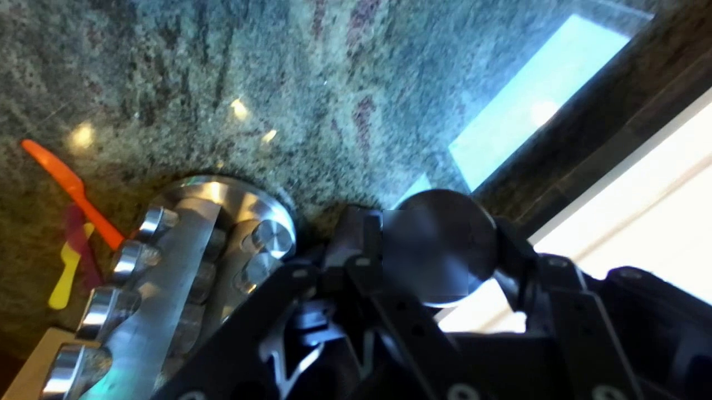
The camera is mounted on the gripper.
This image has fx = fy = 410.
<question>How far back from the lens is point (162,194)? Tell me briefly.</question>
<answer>The distance between the lens and point (162,194) is 48.2 centimeters.</answer>
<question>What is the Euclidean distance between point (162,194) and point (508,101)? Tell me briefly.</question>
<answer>The actual distance between point (162,194) and point (508,101) is close to 41.4 centimeters.</answer>
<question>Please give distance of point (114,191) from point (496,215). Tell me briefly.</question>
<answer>The segment joining point (114,191) and point (496,215) has a length of 48.4 centimeters.</answer>
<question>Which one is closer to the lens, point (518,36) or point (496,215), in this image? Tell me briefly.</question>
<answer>Measured from the camera, the closer of point (518,36) and point (496,215) is point (518,36).</answer>
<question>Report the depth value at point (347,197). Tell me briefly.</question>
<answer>Point (347,197) appears at a camera distance of 51.6 centimeters.</answer>
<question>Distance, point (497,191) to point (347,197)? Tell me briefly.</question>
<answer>The Euclidean distance from point (497,191) to point (347,197) measures 19.6 centimeters.</answer>
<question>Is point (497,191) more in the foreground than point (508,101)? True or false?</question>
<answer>false</answer>
